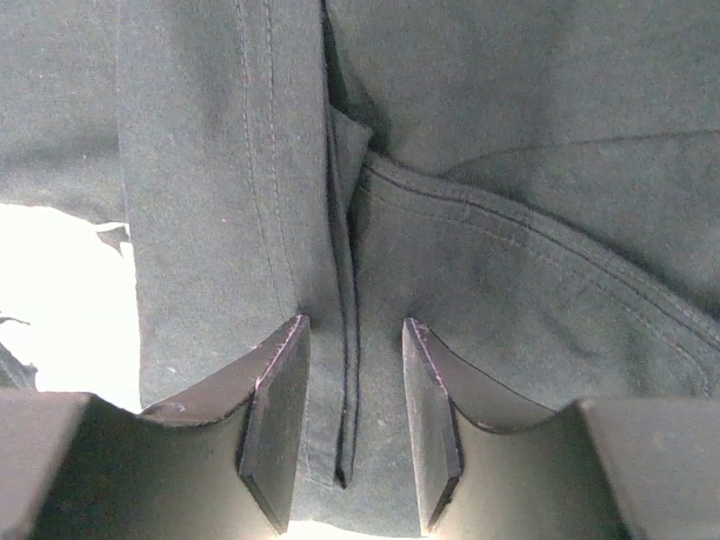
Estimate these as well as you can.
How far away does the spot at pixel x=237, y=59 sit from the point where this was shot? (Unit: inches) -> 5.0 inches
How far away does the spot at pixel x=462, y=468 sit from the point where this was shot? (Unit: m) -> 0.060 meters
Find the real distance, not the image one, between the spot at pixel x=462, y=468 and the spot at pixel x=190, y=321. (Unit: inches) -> 5.5 inches
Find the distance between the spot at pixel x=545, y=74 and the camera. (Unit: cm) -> 11.8 centimeters
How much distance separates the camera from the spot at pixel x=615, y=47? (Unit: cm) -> 11.0 centimeters
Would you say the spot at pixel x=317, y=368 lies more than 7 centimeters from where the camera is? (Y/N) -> Y
